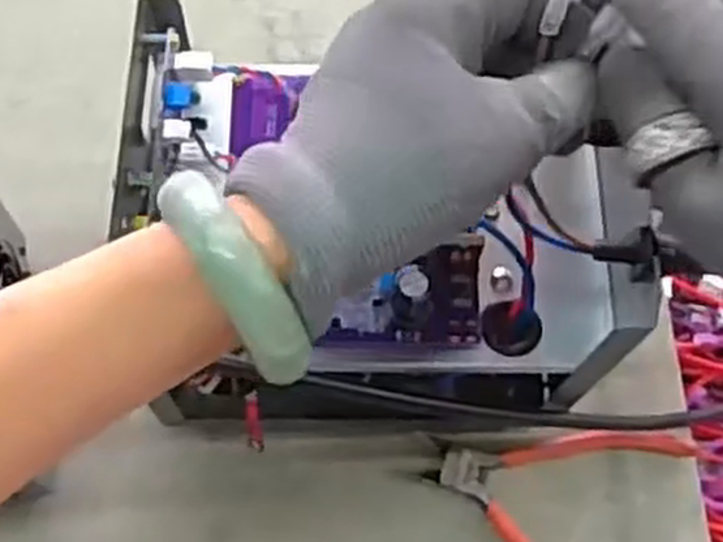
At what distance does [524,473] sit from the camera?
1.804 feet

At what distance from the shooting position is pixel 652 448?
561 mm

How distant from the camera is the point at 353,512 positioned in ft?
1.780

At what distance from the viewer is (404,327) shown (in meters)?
0.430

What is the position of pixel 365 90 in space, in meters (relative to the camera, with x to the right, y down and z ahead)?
(0.001, -0.053, 0.294)

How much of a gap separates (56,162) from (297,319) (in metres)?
0.373

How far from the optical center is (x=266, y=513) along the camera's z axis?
1.780 ft

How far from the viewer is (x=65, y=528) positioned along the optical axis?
1.726 feet

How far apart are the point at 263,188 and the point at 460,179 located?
56 millimetres

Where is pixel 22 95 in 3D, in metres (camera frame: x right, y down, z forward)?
(-0.213, -0.110, 0.619)

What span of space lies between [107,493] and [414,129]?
1.081ft

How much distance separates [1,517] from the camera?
51.7 centimetres

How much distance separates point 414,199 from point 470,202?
1.9 centimetres

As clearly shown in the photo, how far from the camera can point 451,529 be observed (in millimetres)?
537

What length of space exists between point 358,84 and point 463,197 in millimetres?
45

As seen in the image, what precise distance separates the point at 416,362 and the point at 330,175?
17.1 cm

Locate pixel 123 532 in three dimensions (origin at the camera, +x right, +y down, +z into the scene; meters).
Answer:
(-0.126, 0.138, 0.533)

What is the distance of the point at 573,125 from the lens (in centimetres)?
32.0
